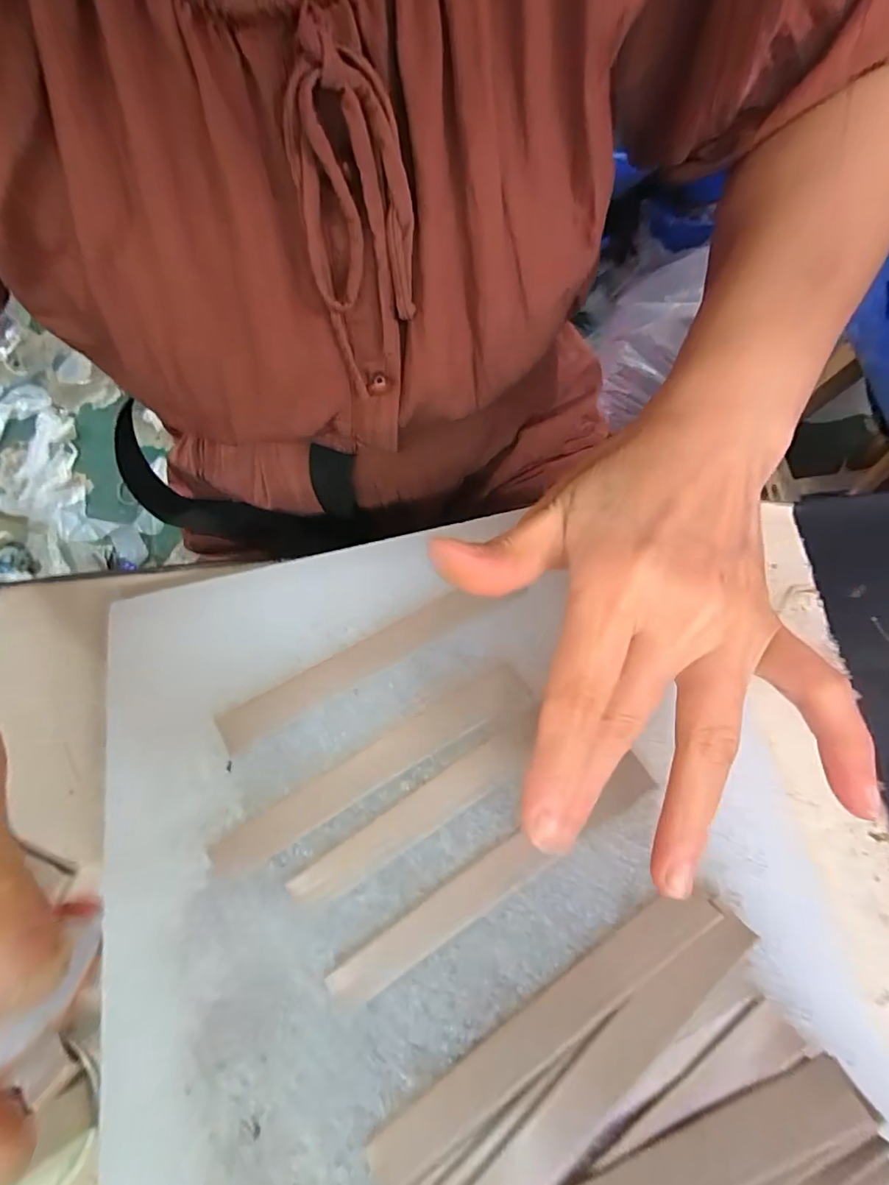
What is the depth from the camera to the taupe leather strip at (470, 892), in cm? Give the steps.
Opposite edges: (335, 996), (642, 767)
Physical size parallel to the image plane ≈ 13.6 cm
Size in pixels = √((642 − 335)² + (996 − 767)²) = 383 px
Focal length ≈ 510 px
Distance from the camera = focal length × physical size / size in pixels = 510 × 13.6 / 383 = 18.1 cm
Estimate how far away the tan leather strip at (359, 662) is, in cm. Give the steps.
Opposite edges: (221, 737), (475, 597)
Physical size parallel to the image plane ≈ 12.0 cm
Size in pixels = √((475 − 221)² + (737 − 597)²) = 290 px
Distance from the camera = focal length × physical size / size in pixels = 510 × 12.0 / 290 = 21.1 cm
